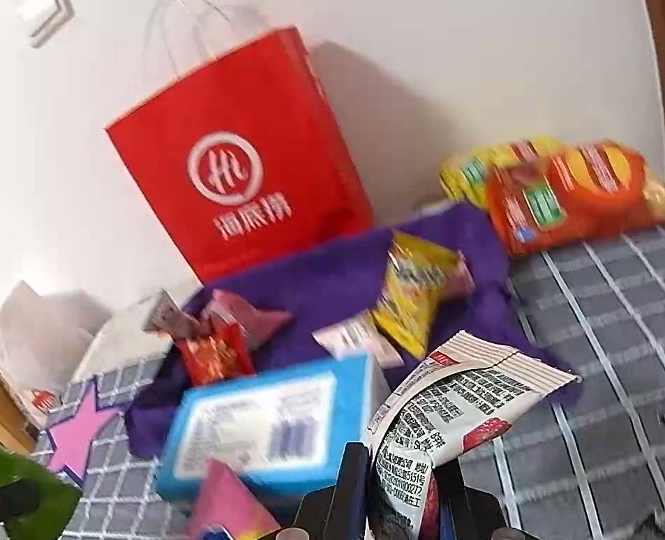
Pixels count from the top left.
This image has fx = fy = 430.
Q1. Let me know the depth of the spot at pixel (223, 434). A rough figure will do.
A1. roughly 254 millimetres

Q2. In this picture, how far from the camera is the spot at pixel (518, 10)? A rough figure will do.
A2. roughly 439 millimetres

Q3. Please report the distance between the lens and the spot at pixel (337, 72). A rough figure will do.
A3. roughly 509 millimetres

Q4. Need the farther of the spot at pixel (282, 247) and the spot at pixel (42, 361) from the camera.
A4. the spot at pixel (42, 361)

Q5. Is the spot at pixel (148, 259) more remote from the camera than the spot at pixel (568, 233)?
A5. yes

